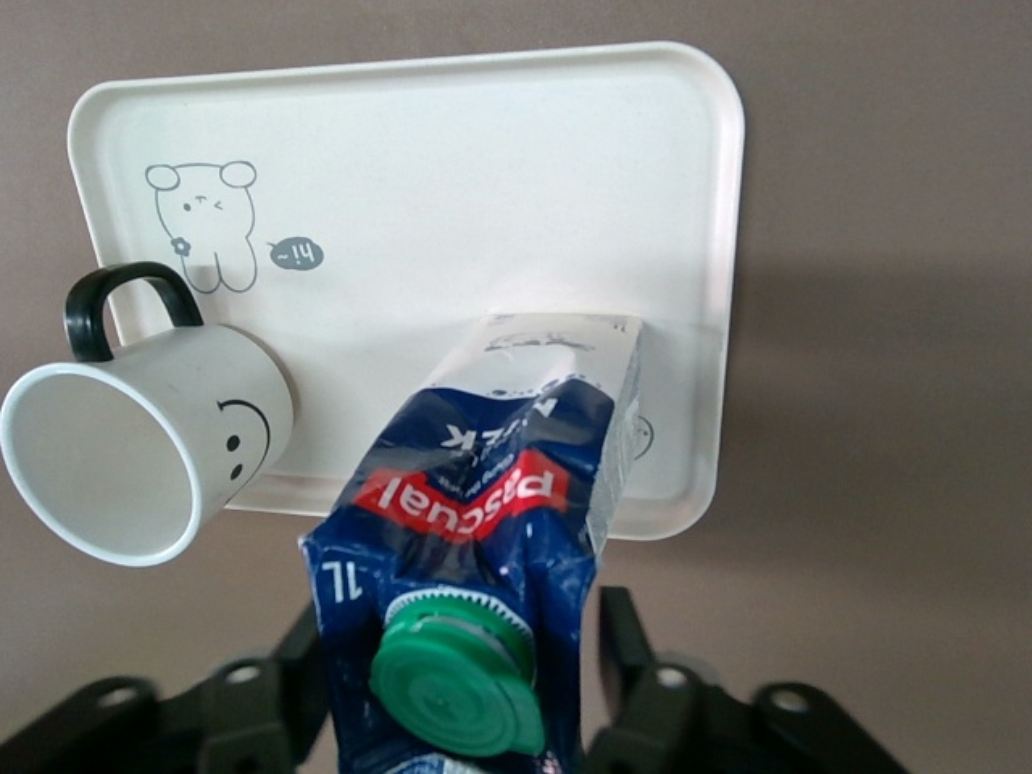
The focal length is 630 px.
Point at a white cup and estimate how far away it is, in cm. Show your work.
Location: (131, 447)
Opposite edges: (45, 521), (216, 326)
Size in the image = √((216 - 45)² + (521 - 326)²) = 259 px
Physical size ≈ 11.5 cm
Distance from the camera = focal length × physical size / size in the image = 630 × 11.5 / 259 = 28.0 cm
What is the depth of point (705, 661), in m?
0.341
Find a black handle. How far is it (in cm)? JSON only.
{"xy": [87, 297], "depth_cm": 25.5}
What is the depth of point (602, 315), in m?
0.281
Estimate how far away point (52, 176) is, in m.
0.315
